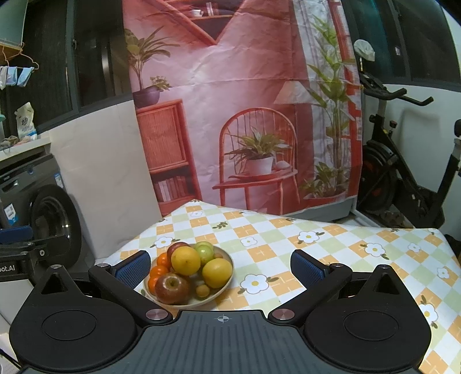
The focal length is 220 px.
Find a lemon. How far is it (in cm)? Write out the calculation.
Location: (217, 272)
Edges: (206, 263), (228, 281)
Span in the image = √((228 − 206)² + (281 − 263)²) = 28 px
Physical span ≈ 5.2 cm
Depth = focal length × physical span / span in the image = 220 × 5.2 / 28 = 40.9 cm
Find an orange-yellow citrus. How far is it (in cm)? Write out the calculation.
Location: (186, 260)
Edges: (170, 261), (200, 261)
Span in the image = 200 − 170 = 30 px
Physical span ≈ 5.5 cm
Depth = focal length × physical span / span in the image = 220 × 5.5 / 30 = 40.3 cm
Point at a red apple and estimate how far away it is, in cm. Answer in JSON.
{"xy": [172, 285], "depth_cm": 35.9}
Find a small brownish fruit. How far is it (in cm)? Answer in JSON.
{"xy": [202, 291], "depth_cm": 37.7}
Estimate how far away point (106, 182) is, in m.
1.207
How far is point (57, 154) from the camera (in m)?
1.061
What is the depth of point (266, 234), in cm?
56.1
